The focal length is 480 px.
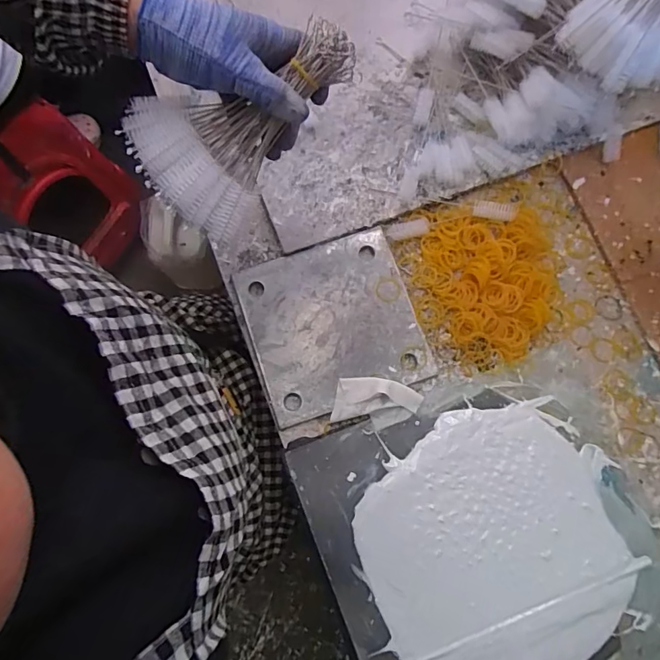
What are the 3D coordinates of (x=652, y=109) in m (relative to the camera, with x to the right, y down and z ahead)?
(0.420, -0.287, 0.621)

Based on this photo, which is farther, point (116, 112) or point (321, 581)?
point (116, 112)

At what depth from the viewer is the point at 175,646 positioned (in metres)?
0.217

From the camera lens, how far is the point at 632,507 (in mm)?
518

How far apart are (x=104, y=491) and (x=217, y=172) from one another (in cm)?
25.2

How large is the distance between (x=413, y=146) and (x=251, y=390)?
373 millimetres

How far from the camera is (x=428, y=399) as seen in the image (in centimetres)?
54.4

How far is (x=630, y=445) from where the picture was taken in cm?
53.4

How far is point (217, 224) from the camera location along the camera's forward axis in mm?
390

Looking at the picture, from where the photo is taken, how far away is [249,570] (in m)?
0.617

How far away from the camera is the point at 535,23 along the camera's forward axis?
0.557 metres

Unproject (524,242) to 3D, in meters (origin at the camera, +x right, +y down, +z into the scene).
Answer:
(0.232, -0.104, 0.569)

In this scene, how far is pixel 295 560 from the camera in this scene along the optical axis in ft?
3.851

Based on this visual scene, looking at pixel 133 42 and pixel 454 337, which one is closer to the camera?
pixel 133 42

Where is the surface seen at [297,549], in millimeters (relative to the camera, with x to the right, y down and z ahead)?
(-80, 542, 1177)

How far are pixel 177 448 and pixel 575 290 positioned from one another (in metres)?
0.503

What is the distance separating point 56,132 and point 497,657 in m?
1.121

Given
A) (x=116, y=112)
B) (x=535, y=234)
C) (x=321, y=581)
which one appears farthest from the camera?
(x=116, y=112)

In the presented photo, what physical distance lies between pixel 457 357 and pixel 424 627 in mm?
285

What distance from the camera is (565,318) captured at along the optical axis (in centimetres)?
56.8

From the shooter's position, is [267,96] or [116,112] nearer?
[267,96]

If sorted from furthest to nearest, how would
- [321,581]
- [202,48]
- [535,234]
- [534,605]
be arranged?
1. [321,581]
2. [535,234]
3. [534,605]
4. [202,48]

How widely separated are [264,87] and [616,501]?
53.9cm
